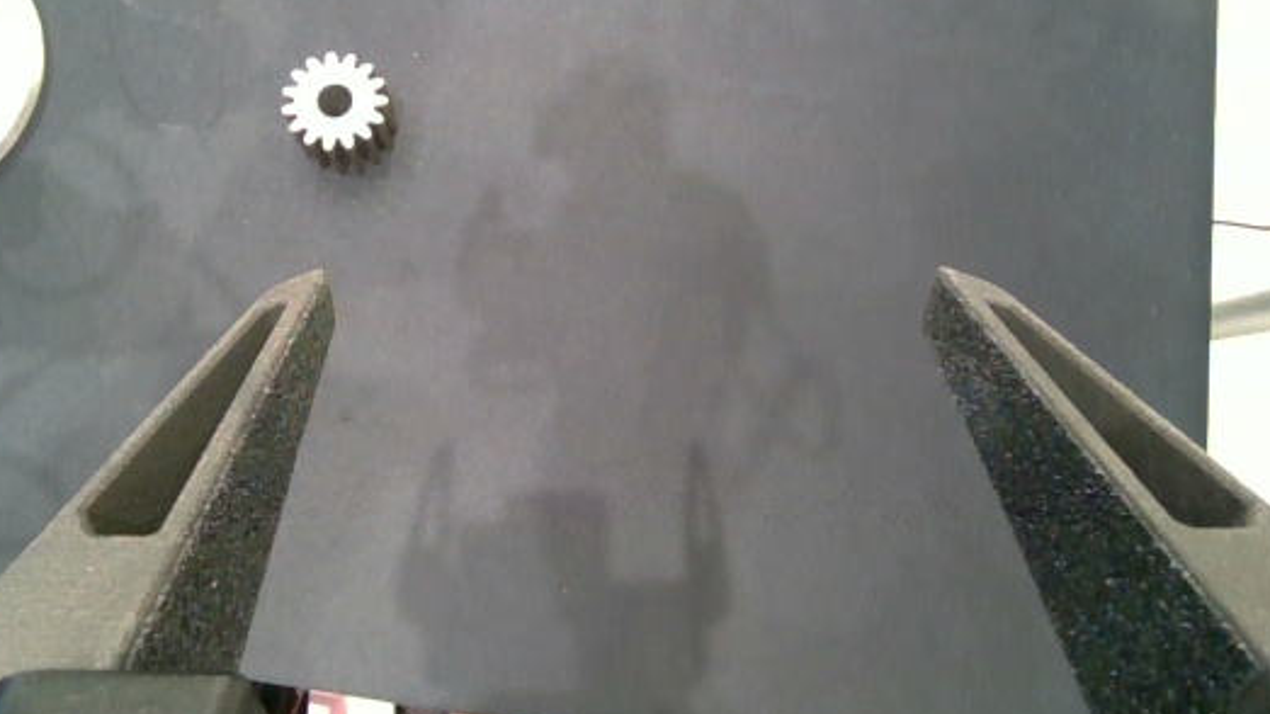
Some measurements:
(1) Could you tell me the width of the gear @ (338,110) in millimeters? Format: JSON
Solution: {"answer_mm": 42}
